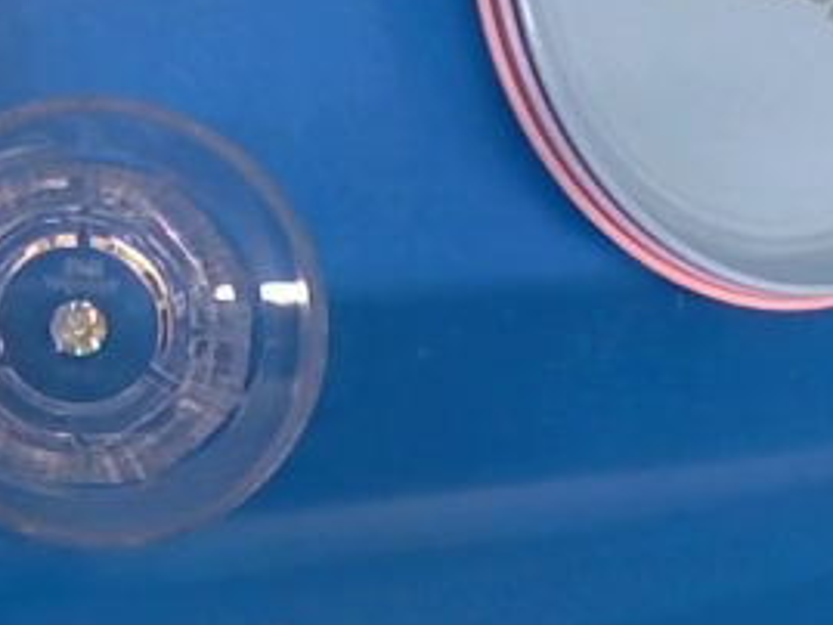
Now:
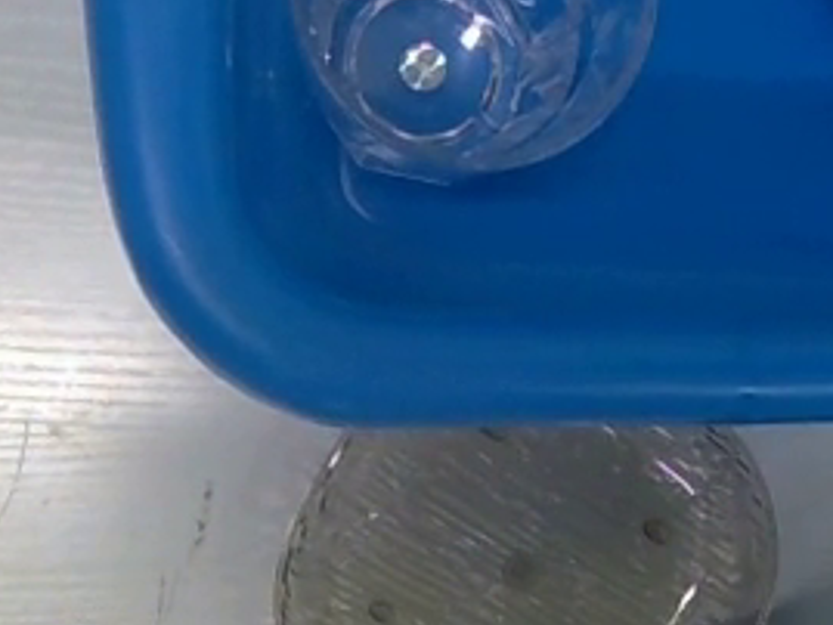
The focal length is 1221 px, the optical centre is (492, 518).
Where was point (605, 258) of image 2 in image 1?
[315, 496]
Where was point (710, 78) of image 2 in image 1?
[409, 286]
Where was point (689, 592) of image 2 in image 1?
out of view
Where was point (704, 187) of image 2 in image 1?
[414, 403]
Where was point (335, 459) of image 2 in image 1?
out of view
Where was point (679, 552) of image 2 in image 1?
out of view
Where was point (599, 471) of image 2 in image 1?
out of view
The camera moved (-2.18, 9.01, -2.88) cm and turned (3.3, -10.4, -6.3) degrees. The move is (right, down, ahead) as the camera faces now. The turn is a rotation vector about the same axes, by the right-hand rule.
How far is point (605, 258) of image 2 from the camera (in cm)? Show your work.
Match in image 1: (315, 496)
Lens distortion: small
Without the rotation = (315, 496) rotated by (-3.3, 10.4, 6.3) degrees = (537, 559)
Parallax in y = 559 − 258 = 301 px
Pixels from centre = 559 − 518 = 41 px
Depth = (focal length × move down − pixels from centre × move ahead) / parallax = (1221 × 9.01 − 41 × (-2.88)) / 301 = (11001.21 − (-118.08)) / 301 = 11119.29 / 301 = 36.9 cm
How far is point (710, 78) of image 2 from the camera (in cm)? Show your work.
Match in image 1: (409, 286)
Lens distortion: small
Without the rotation = (409, 286) rotated by (-3.3, 10.4, 6.3) degrees = (653, 362)
Parallax in y = 362 − 78 = 284 px
Pixels from centre = 362 − 518 = -156 px
Depth = (focal length × move down − pixels from centre × move ahead) / parallax = (1221 × 9.01 − (-156) × (-2.88)) / 284 = (11001.21 − 449.28) / 284 = 10551.93 / 284 = 37.2 cm
